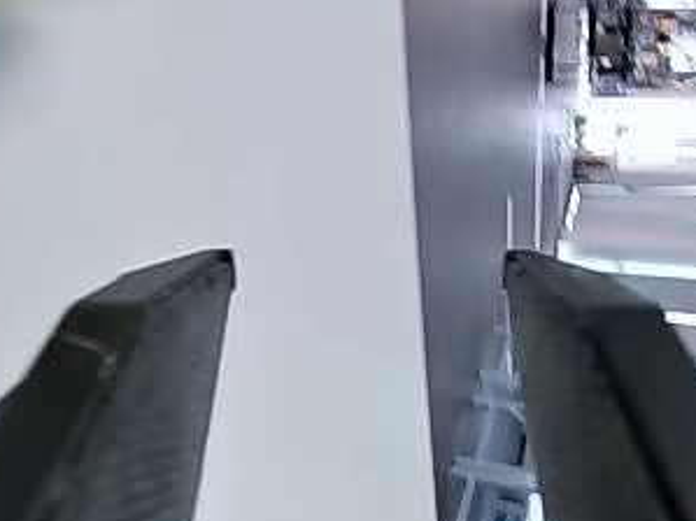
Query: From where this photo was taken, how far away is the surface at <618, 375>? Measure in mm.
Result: 64 mm
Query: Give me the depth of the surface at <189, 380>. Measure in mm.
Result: 88 mm
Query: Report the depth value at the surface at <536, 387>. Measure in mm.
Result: 84 mm
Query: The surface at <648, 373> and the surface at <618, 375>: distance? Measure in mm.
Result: 3 mm
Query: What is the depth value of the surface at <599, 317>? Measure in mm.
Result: 71 mm
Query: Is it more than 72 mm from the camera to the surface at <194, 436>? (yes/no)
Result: yes
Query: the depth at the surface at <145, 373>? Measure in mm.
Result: 72 mm
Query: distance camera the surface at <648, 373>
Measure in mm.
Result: 65 mm
